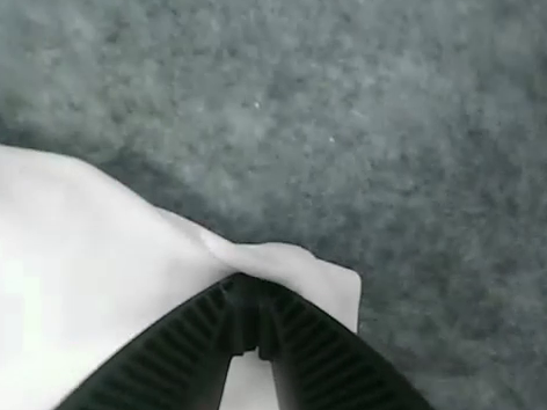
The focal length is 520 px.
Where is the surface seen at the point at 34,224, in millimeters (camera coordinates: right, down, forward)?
(-48, 4, 108)

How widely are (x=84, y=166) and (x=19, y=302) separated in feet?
0.105

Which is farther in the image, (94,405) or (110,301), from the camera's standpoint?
(110,301)

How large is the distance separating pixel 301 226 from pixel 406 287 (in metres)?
0.030

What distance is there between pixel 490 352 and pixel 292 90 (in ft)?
0.271

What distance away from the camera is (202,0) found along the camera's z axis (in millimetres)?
107

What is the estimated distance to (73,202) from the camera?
0.108 meters

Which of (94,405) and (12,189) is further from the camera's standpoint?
(12,189)

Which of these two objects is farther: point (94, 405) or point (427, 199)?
point (427, 199)

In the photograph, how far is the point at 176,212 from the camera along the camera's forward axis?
11.6 cm

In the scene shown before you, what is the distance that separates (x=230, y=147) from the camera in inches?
4.49

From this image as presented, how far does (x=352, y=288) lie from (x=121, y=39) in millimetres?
75

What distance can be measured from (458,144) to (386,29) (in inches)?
1.21

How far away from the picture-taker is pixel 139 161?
0.370 feet

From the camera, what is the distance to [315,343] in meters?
0.104

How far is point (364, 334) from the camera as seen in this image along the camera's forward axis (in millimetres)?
127

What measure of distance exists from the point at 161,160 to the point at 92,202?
16 mm

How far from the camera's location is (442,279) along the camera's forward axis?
0.412 feet

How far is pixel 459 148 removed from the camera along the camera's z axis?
11.8 centimetres

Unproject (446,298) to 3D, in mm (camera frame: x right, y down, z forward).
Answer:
(42, 23, 127)

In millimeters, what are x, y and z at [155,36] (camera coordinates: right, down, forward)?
(-24, -34, 108)
